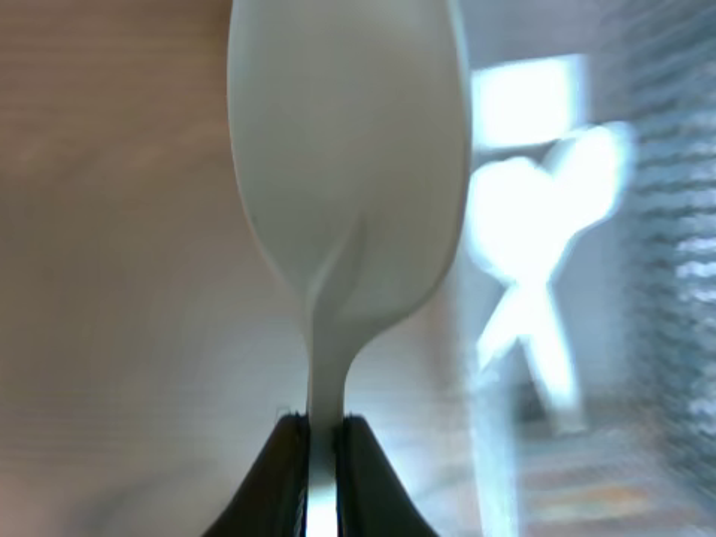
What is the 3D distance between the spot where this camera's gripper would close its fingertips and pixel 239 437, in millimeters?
212

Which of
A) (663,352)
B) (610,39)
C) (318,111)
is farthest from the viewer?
(663,352)

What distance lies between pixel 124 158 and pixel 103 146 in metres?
0.014

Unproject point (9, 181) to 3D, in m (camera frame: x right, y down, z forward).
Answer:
(-0.200, -0.050, 0.260)

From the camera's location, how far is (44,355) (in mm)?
269

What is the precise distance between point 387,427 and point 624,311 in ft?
0.519

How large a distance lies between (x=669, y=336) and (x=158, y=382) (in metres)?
0.309

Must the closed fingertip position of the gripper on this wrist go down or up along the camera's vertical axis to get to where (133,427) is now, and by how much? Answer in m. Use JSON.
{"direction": "down", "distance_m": 0.061}

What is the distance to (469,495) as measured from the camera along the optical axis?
0.993 ft

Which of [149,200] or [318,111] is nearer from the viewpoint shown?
[318,111]

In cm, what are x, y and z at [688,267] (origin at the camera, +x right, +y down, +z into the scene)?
(19.6, 0.0, 30.4)

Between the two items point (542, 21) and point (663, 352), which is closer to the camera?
point (542, 21)

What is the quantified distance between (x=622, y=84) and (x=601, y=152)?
4.1 centimetres

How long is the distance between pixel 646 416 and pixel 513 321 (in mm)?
105

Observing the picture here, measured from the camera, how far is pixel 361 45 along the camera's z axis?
5.45 inches

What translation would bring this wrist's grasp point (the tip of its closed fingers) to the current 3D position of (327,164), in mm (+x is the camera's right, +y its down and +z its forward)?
(0, -64, 47)

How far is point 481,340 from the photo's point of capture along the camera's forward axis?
11.63 inches

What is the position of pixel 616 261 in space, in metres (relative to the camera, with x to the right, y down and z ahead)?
(0.152, -0.004, 0.299)

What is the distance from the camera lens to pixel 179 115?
26.8 centimetres

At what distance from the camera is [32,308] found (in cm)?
26.6

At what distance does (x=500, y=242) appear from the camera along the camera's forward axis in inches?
11.50

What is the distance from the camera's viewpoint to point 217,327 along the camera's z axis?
279mm

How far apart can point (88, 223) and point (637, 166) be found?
0.322 metres

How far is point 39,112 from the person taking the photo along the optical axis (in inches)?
10.21

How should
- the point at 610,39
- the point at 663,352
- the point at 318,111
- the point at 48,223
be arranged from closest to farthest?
the point at 318,111, the point at 48,223, the point at 610,39, the point at 663,352

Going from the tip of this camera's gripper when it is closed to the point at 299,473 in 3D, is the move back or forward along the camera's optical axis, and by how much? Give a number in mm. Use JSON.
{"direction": "back", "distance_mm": 23}

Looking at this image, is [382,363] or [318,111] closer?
[318,111]
